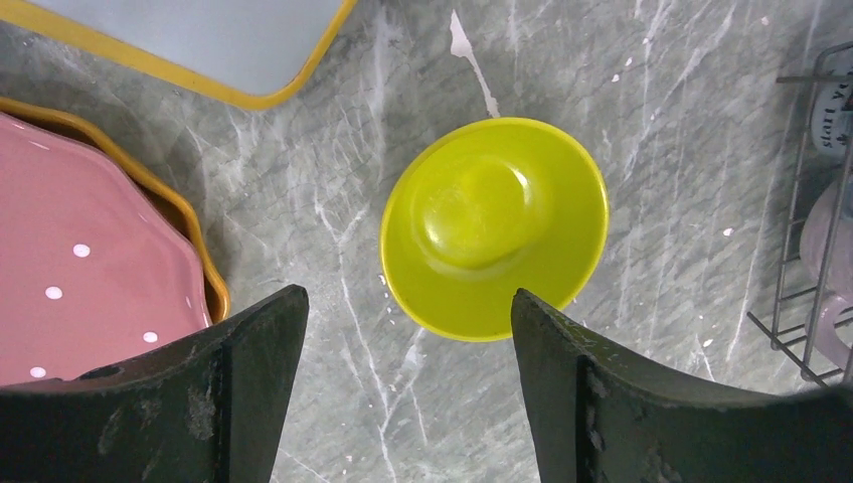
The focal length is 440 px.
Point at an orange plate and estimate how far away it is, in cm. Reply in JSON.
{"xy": [191, 231], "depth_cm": 20.1}
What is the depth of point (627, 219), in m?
0.277
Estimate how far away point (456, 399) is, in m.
0.308
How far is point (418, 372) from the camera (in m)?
0.292
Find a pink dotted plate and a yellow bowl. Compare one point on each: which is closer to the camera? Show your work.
Pink dotted plate: pixel (80, 272), depth: about 19.6 cm
Yellow bowl: pixel (493, 226), depth: about 25.0 cm
Depths: 19.6 < 25.0
Closer to the camera: pink dotted plate
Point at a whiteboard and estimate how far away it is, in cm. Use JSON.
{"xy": [201, 40], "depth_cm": 13.8}
